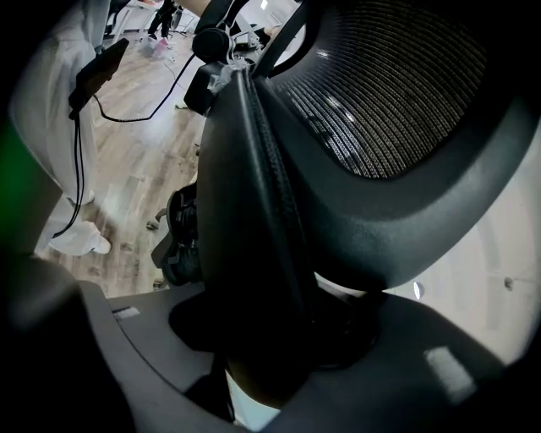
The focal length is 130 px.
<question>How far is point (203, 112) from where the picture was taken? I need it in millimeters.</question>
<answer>264 millimeters</answer>
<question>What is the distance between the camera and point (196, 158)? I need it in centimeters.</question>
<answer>116.5 centimeters</answer>
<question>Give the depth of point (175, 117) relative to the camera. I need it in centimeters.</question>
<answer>104.1 centimeters</answer>
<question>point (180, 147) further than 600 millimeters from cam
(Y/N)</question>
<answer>Y</answer>
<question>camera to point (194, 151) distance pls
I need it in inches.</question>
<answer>46.0 inches</answer>
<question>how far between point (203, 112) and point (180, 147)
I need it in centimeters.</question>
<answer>113.7 centimeters</answer>
